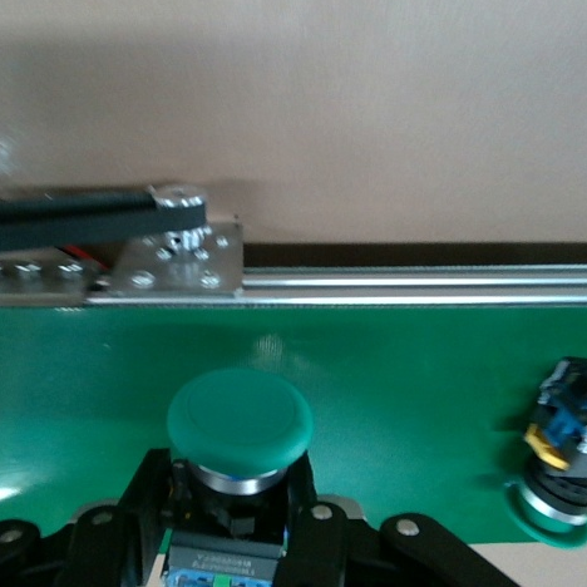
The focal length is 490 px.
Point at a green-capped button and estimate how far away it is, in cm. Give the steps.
Location: (241, 423)
Edges: (171, 405), (310, 440)
Apparent size = √((310 − 171)² + (440 − 405)²) = 143 px
True size ≈ 4.0 cm
Depth = focal length × true size ÷ apparent size = 490 × 4.0 ÷ 143 = 13.7 cm
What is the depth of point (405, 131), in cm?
21.3
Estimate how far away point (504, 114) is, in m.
0.211
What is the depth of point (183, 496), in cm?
14.2
